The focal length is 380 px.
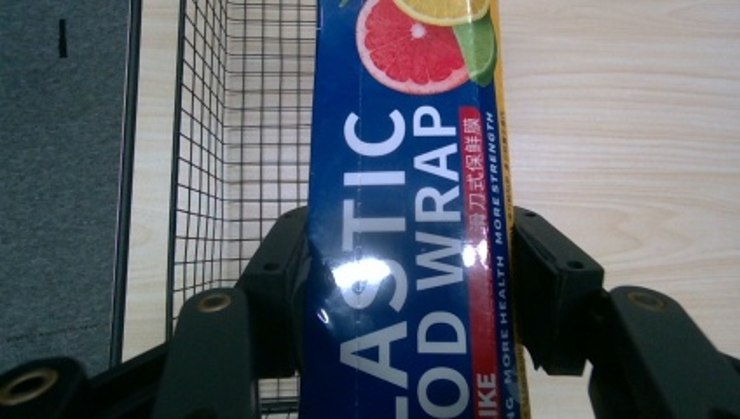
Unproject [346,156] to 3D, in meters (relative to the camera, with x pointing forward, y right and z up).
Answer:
(0.087, -0.005, 0.012)

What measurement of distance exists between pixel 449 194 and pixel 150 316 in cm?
24.1

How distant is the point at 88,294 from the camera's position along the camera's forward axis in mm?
861

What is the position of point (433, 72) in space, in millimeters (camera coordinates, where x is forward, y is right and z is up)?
(90, 15, 33)

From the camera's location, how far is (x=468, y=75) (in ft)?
0.294

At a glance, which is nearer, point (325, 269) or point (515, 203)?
point (325, 269)

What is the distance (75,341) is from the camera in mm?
847

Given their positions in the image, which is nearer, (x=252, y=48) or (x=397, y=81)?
(x=397, y=81)

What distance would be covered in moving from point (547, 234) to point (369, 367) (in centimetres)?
4.7

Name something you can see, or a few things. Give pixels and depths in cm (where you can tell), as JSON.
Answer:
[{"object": "wire basket", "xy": [227, 131]}, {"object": "long blue plastic wrap box", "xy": [405, 217], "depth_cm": 8.3}]

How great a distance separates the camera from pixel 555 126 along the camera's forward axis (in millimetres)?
283

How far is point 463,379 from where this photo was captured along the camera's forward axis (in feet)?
0.244

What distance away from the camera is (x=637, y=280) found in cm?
27.6

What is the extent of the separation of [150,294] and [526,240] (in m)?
0.249

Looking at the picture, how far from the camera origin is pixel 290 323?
71mm

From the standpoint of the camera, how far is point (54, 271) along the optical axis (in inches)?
33.80

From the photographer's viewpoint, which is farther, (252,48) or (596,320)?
(252,48)

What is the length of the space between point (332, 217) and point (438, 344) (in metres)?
0.035
